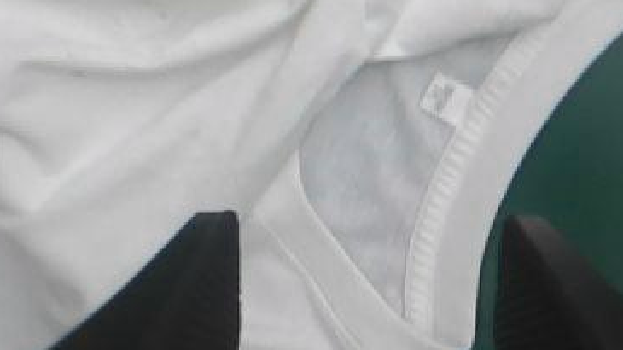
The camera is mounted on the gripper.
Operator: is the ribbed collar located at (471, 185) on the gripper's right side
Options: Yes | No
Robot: Yes
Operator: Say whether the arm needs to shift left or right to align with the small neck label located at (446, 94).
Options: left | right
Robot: right
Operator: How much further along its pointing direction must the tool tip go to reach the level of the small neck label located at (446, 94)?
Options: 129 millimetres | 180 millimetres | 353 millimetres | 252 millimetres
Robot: 180 millimetres
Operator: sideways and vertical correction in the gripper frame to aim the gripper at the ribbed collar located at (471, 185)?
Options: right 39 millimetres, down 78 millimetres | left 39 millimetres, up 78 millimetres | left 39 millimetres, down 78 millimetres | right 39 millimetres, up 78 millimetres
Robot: right 39 millimetres, down 78 millimetres
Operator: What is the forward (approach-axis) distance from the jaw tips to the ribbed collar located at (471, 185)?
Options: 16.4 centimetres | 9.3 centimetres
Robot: 16.4 centimetres
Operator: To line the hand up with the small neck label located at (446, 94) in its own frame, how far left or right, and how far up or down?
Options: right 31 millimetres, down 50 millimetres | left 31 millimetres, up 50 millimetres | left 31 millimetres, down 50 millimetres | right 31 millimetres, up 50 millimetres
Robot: right 31 millimetres, down 50 millimetres
